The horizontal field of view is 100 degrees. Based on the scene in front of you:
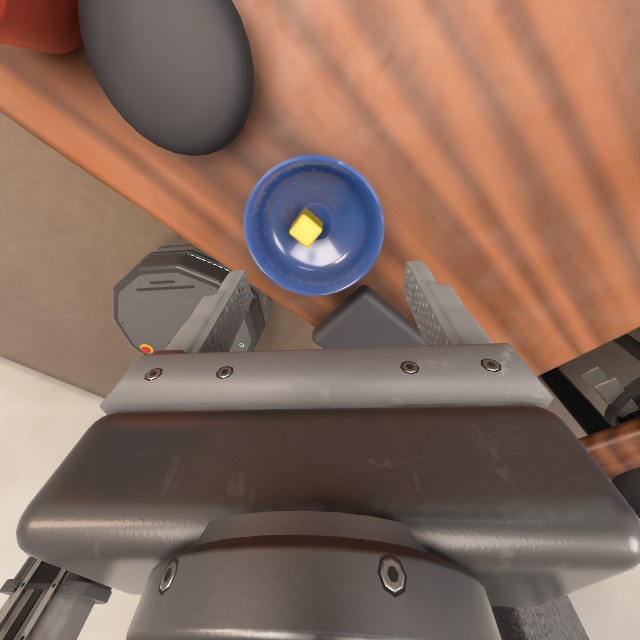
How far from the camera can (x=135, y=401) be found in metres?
0.068

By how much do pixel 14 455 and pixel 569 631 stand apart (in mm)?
2321

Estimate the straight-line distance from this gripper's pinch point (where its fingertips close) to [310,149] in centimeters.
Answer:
12.5

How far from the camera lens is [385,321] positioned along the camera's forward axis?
0.928 feet

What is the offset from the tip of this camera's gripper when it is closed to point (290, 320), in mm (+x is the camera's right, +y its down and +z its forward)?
(-141, 26, 1084)

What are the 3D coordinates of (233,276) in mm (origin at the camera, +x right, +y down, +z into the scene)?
(-49, -25, 151)

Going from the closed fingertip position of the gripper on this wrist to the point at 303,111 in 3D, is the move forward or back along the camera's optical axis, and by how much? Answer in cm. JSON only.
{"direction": "forward", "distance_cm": 3.8}

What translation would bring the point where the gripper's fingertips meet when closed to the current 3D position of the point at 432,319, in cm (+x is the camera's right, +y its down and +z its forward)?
(4.4, 2.4, -4.9)

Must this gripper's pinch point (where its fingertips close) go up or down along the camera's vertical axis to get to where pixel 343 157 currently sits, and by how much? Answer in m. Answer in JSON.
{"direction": "up", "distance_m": 0.108}

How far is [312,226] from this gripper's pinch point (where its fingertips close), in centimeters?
8.1

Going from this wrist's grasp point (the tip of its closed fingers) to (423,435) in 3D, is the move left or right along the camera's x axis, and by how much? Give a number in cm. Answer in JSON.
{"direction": "right", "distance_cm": 1.8}

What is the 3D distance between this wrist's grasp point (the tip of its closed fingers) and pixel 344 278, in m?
0.082

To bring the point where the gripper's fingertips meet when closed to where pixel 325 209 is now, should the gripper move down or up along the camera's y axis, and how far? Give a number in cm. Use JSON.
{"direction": "up", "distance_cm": 7.3}

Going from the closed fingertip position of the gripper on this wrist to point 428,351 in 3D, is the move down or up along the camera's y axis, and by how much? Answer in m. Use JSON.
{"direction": "down", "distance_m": 0.033}

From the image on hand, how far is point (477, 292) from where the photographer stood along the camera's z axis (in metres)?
0.287

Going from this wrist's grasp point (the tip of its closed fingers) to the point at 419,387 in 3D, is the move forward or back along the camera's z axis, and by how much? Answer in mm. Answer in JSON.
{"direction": "back", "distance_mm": 97}

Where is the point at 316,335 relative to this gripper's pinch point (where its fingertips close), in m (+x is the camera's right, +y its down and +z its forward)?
(-0.007, 0.042, 0.140)

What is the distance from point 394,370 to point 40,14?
0.262 metres

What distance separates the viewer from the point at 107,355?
1.427m

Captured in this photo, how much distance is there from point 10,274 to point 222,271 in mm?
1043
